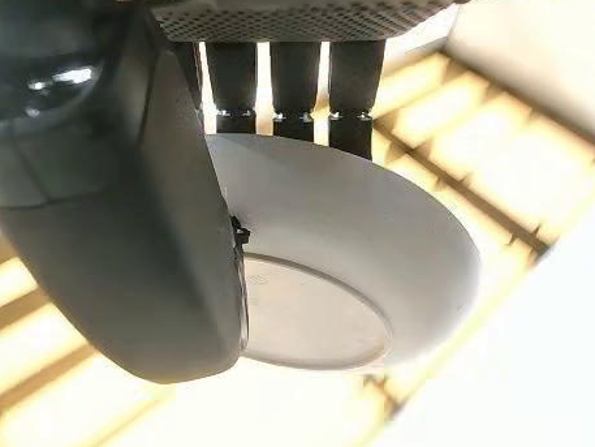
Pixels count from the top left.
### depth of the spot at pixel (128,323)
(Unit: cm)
7.3 cm

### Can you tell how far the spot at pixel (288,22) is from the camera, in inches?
2.9 in

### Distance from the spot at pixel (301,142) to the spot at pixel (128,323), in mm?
67 mm

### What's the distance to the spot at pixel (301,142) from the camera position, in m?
0.113 m

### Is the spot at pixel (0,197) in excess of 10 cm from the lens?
no

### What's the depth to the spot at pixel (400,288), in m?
0.131 m

